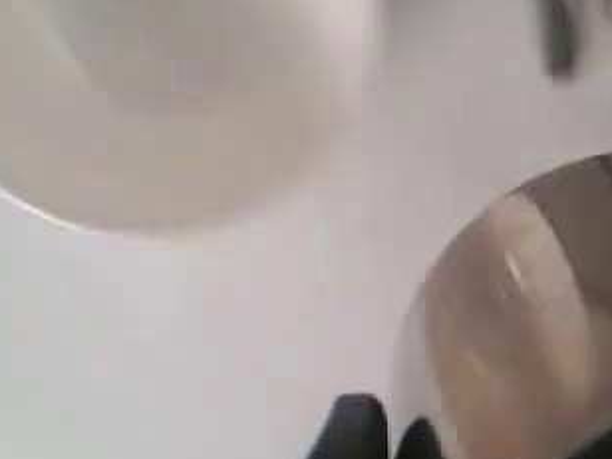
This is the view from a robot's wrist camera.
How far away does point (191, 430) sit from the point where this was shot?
28.3 centimetres

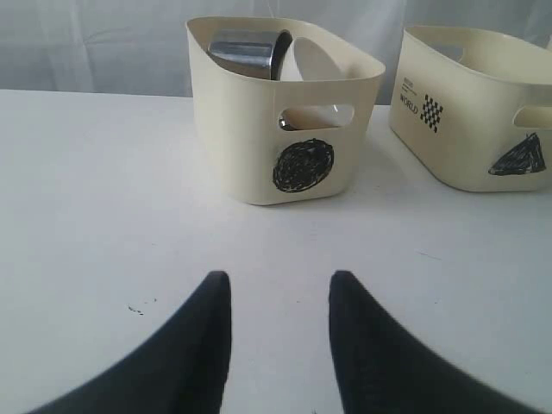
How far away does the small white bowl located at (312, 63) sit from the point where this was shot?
42.9 centimetres

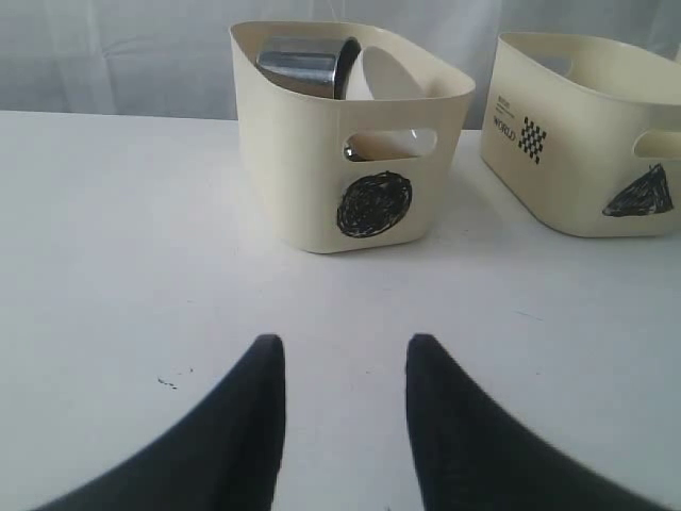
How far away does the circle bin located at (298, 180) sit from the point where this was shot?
40.9 centimetres

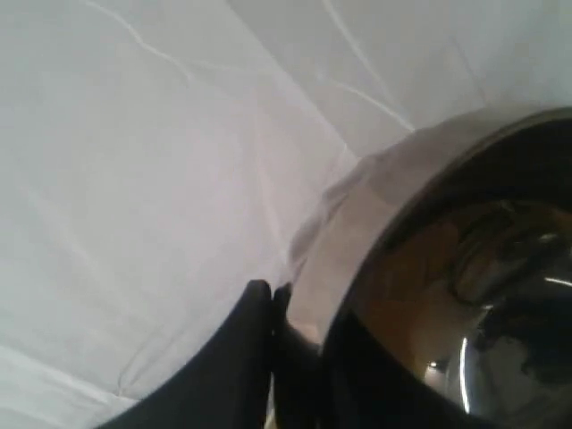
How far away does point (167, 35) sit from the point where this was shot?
23.9 centimetres

